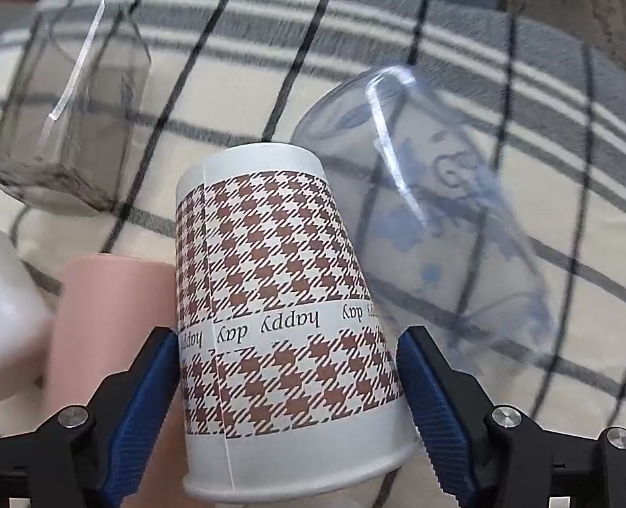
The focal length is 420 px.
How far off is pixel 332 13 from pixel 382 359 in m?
0.209

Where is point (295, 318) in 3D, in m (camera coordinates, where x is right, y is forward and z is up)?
(-0.004, 0.096, -0.015)

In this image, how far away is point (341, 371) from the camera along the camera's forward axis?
0.303 feet

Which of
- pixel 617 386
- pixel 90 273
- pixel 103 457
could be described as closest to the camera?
pixel 103 457

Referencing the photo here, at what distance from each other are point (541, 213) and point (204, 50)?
0.692 feet

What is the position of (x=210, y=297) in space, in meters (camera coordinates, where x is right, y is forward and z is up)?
(-0.025, 0.102, -0.011)

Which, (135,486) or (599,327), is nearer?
(135,486)

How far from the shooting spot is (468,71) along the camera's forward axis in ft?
0.706

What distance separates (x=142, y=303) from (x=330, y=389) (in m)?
0.078

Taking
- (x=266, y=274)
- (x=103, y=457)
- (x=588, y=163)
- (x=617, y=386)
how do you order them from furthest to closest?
(x=588, y=163)
(x=617, y=386)
(x=266, y=274)
(x=103, y=457)

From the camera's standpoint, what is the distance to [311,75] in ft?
0.700

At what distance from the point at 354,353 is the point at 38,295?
14.7 centimetres

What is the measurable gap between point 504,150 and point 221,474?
20.5 cm

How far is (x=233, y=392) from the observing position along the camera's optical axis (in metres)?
0.090

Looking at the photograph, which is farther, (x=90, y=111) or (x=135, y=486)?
(x=90, y=111)

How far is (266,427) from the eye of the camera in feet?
0.278

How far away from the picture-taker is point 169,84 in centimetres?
21.2

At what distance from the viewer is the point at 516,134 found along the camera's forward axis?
209mm

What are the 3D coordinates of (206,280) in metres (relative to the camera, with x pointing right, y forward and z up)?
(-0.027, 0.104, -0.007)

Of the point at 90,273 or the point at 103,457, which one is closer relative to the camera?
the point at 103,457

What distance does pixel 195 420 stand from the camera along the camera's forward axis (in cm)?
9.3

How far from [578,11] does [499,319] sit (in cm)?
115.0

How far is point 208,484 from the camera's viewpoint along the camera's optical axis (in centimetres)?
8.5
